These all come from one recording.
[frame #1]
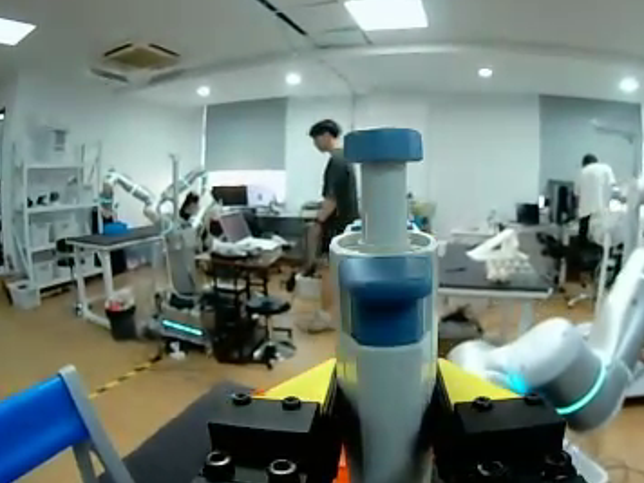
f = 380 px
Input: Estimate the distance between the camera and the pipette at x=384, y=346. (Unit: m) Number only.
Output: 0.08
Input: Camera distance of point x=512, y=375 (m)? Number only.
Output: 0.42
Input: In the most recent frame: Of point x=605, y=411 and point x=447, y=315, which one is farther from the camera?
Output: point x=447, y=315
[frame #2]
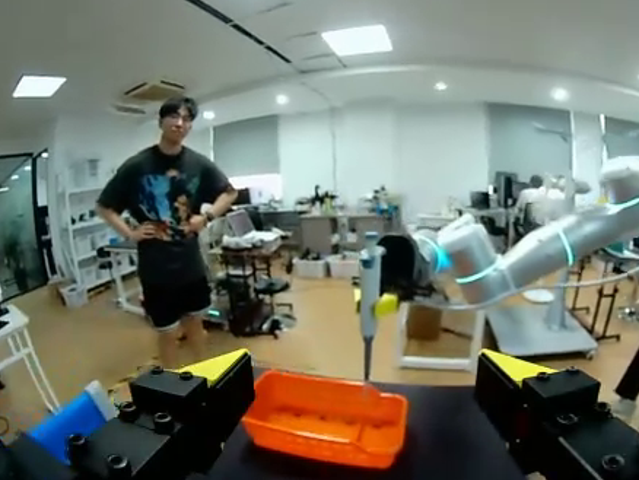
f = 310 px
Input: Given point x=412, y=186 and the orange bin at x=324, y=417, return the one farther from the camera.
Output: point x=412, y=186
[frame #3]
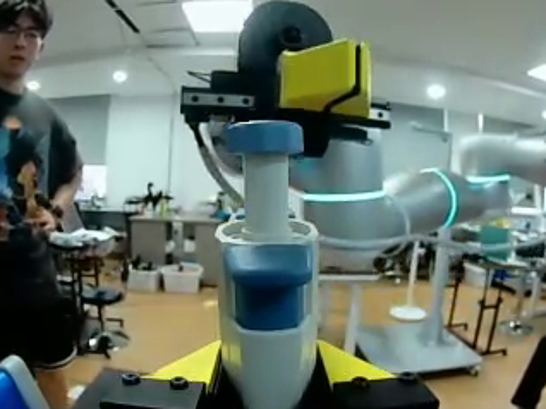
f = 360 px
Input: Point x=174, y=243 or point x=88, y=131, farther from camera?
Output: point x=88, y=131
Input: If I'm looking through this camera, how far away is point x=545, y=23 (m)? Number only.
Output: 2.10
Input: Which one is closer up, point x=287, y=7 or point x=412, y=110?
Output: point x=287, y=7
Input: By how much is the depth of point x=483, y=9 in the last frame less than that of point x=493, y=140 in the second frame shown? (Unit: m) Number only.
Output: 2.22
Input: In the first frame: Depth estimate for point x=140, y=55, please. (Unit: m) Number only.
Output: 3.49
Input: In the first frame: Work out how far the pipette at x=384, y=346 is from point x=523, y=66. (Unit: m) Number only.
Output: 4.36
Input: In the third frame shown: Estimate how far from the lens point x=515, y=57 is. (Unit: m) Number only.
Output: 2.99
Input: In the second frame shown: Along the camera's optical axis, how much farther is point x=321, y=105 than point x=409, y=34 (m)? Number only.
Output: 2.59
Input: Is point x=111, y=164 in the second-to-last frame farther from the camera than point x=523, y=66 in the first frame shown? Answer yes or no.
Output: yes
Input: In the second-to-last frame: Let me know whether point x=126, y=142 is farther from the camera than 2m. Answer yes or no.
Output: yes
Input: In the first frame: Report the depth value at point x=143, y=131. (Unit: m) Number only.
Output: 5.15
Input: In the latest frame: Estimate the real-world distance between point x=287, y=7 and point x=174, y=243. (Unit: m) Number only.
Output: 4.00
